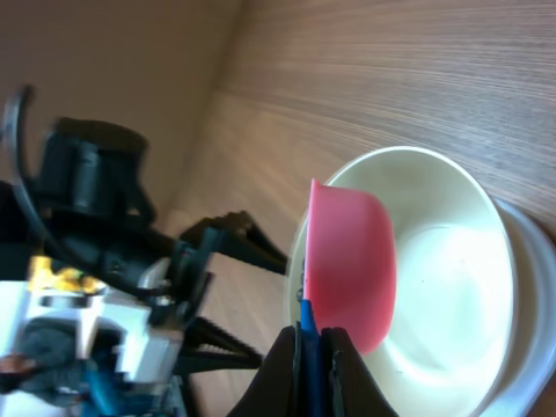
[INFO] sideways move to the pink scoop: 1.1 cm right
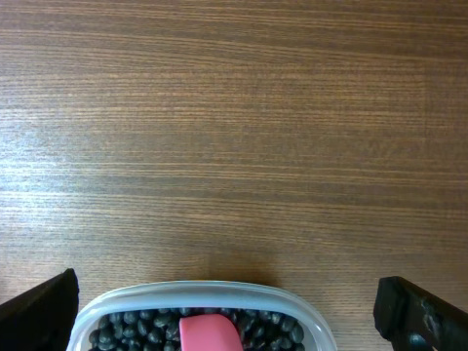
[INFO] sideways move to the pink scoop: 1.3 cm left
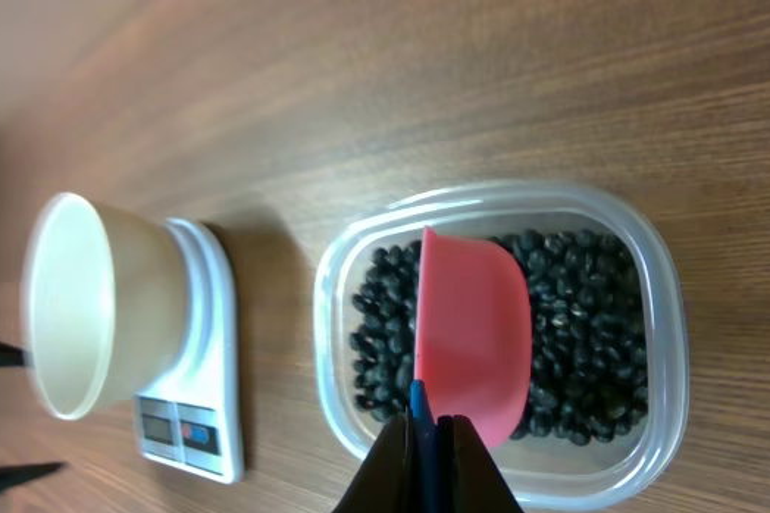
[INFO] sideways move to the bowl near (565, 476): 4.8 cm right
